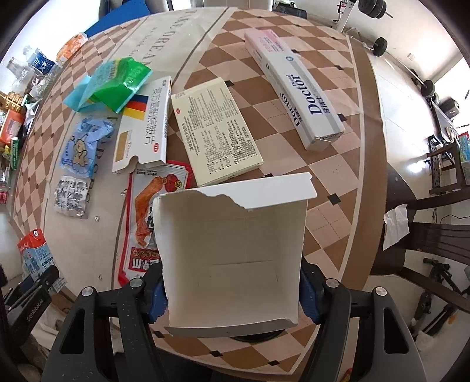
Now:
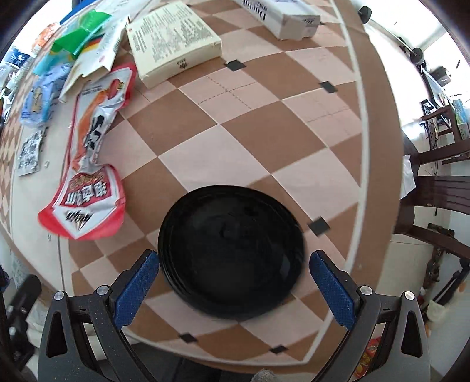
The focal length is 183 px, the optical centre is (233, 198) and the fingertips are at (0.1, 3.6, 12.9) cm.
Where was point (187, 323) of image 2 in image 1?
[217, 344]
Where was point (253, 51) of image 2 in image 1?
[285, 165]
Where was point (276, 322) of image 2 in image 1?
[274, 346]
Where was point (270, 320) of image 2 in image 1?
[270, 344]
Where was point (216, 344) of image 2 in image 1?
[234, 358]
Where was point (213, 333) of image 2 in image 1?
[233, 351]
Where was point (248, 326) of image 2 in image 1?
[257, 347]
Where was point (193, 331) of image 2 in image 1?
[220, 349]
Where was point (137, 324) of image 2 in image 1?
[179, 344]
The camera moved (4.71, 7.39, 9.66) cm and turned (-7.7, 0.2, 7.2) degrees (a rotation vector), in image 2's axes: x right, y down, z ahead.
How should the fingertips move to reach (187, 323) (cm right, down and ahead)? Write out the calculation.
Match in image 1: (217, 344)
Lens distortion: too large to triangulate
Estimated depth: about 14.0 cm
Right of the camera: about -4.4 cm
Down from the camera: about 11.9 cm
Offset = (right, down, depth) - fingertips = (-4.4, 11.9, 14.0) - (0.1, 3.6, 12.9) = (-4.5, 8.3, 1.1) cm
Between the fingers? no
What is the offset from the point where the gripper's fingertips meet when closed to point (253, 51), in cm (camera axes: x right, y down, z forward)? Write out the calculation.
Match in image 1: (285, 165)
Lens distortion: too large to triangulate
Estimated depth: about 16.5 cm
Right of the camera: about 2.5 cm
Down from the camera: about -17.7 cm
Offset = (right, down, depth) - fingertips = (2.5, -17.7, 16.5) - (0.1, 3.6, 12.9) = (2.4, -21.3, 3.6) cm
Between the fingers? no
